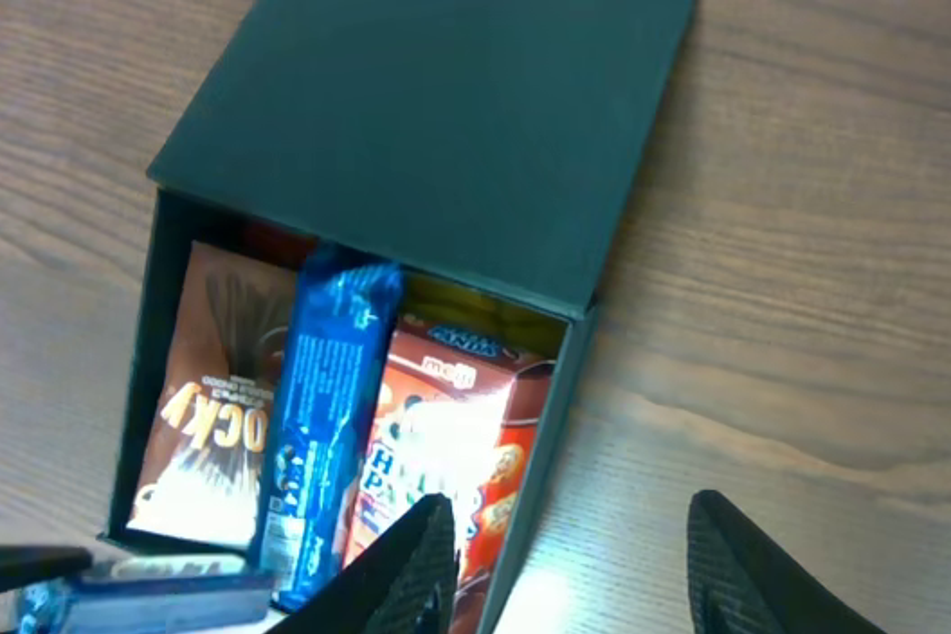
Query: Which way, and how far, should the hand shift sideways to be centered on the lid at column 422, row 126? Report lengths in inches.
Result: Left 2.5 inches
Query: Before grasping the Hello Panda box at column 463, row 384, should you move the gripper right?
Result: No
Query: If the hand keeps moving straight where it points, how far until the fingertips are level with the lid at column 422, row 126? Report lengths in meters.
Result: 0.195 meters
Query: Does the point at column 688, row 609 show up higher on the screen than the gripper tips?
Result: No
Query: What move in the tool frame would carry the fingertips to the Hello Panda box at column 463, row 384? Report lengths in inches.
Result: Left 1.7 inches, down 2.1 inches, forward 5.4 inches
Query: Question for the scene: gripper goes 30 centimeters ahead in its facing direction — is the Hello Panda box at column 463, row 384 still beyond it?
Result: No
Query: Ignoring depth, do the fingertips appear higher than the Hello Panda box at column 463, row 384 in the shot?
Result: No
